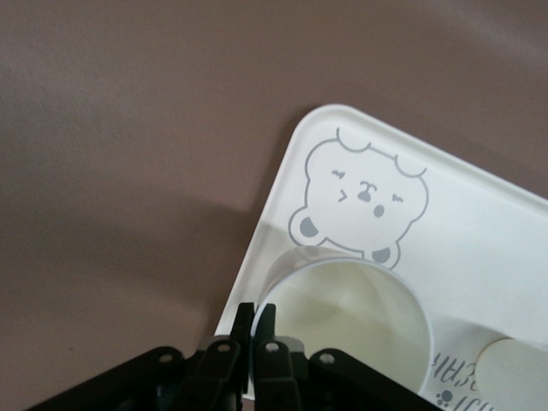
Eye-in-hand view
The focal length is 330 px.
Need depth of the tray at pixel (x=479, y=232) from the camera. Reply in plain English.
Somewhere near 10.6 in.

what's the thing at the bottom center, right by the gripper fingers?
a white cup

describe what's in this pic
A black gripper is at the rim of a white cup on a white tray with a grey cartoon bear print, with a pale round object at the right edge, all on a brown surface.

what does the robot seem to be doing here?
It seems to be gripping a cup by its rim, either to pick it up or set it down.

